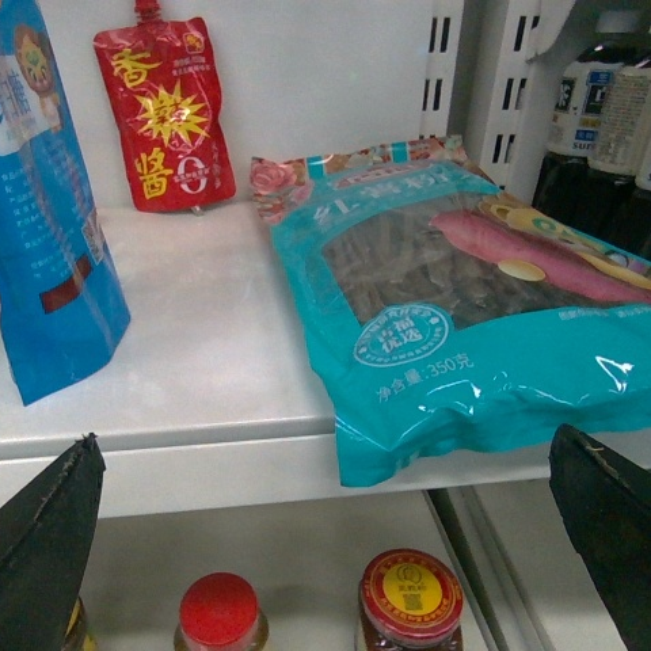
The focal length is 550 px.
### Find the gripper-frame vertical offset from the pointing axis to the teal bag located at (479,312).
1.7 inches down.

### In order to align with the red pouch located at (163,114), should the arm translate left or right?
Left.

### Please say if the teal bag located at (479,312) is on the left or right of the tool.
Right.

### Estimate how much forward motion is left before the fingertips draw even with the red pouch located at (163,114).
16.6 inches.

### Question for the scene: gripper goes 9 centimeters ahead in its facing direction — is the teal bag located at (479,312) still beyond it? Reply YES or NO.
YES.

